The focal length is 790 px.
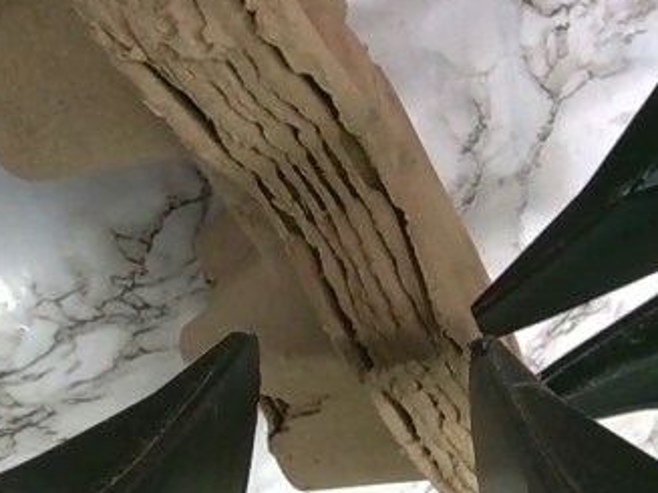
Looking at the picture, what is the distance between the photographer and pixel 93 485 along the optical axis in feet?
0.26

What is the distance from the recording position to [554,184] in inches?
11.83

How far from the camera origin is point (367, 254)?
0.15 metres

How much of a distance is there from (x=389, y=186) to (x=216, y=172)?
0.03 meters

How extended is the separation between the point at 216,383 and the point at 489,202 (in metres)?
0.19

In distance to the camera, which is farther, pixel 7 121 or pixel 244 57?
pixel 7 121

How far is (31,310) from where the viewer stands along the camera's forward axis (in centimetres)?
21.4

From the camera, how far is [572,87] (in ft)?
0.96

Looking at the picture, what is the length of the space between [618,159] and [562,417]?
60mm

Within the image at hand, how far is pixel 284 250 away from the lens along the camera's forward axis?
15.8cm

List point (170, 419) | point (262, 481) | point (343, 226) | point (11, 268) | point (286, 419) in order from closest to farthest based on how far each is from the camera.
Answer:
1. point (170, 419)
2. point (343, 226)
3. point (286, 419)
4. point (11, 268)
5. point (262, 481)

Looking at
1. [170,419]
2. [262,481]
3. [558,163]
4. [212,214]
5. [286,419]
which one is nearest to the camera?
[170,419]

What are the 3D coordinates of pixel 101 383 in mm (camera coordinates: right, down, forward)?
(-64, 39, 229)

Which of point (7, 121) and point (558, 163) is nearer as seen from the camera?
point (7, 121)

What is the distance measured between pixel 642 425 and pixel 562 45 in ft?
0.63

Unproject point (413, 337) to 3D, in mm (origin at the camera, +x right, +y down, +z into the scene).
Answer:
(17, 18, 157)

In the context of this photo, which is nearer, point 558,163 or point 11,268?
point 11,268

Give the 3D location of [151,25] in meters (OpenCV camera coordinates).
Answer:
(-0.026, -0.032, 0.118)

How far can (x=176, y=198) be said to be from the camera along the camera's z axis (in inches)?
8.93

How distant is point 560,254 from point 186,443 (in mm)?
84

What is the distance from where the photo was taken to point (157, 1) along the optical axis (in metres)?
0.12

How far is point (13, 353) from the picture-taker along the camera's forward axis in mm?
215
